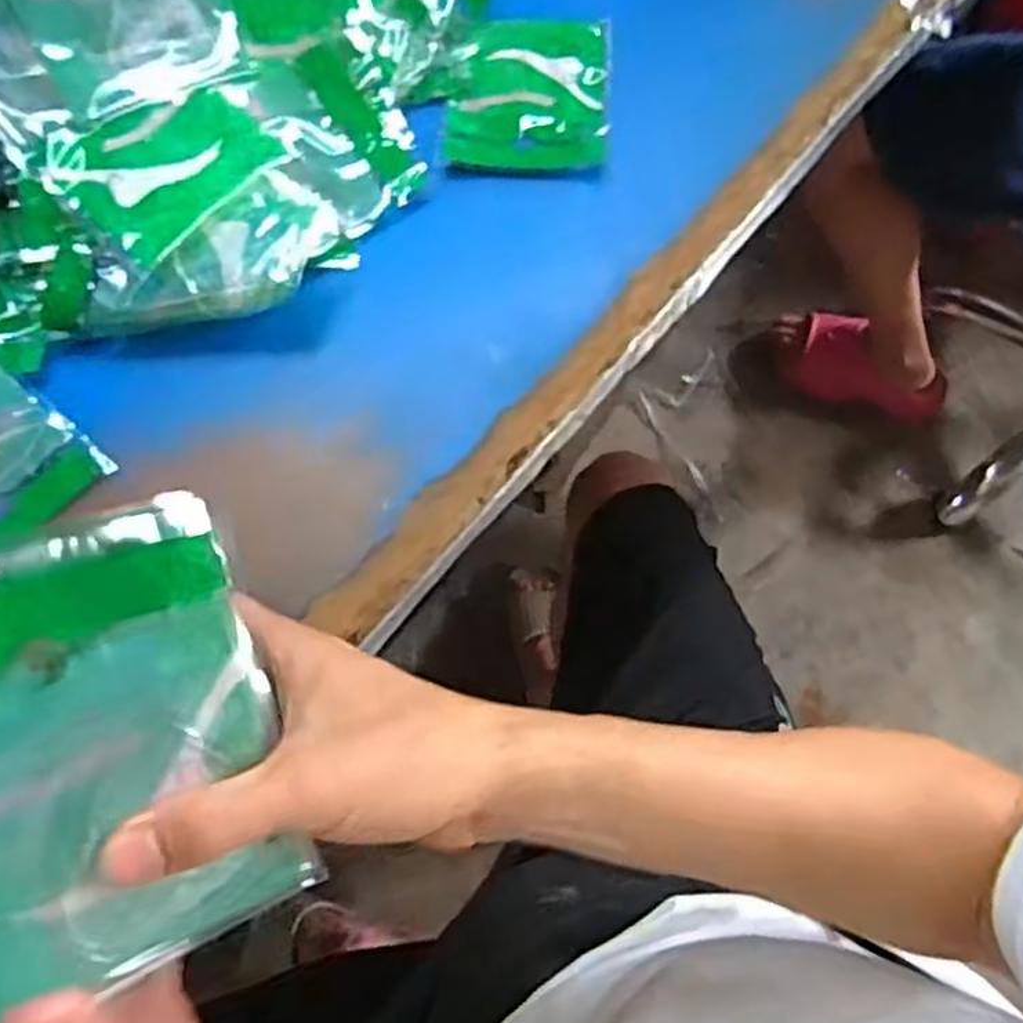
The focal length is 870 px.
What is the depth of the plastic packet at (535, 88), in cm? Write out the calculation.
Edge pixels: (446, 99), (609, 99)
Actual span ≈ 10.6 cm
Apparent span = 609 − 446 = 163 px
Depth = focal length × actual span / apparent span = 870 × 10.6 / 163 = 56.6 cm
